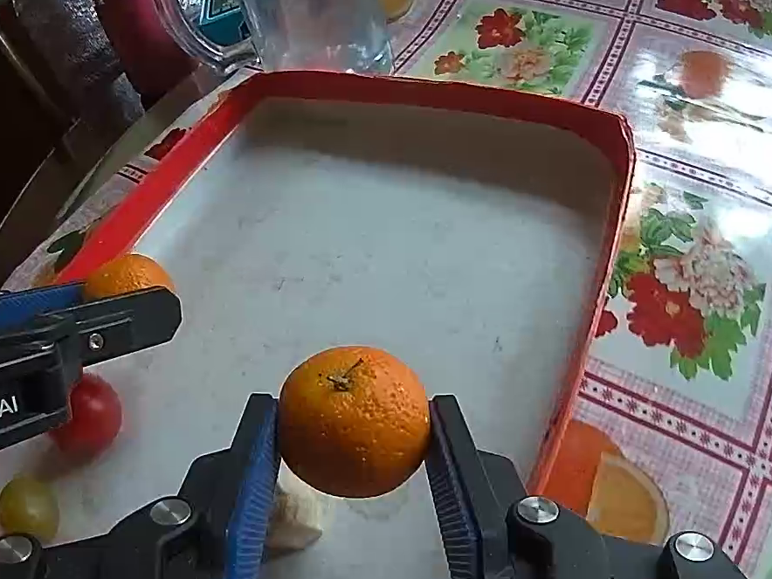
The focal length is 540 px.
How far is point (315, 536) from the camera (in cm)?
15.0
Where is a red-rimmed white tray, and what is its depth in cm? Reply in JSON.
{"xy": [444, 227], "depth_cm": 21.9}
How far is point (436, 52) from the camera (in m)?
0.32
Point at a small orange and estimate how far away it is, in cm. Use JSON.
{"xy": [351, 412], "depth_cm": 10.6}
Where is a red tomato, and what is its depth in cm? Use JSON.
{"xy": [94, 404], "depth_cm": 17.6}
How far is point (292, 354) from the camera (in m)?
0.20
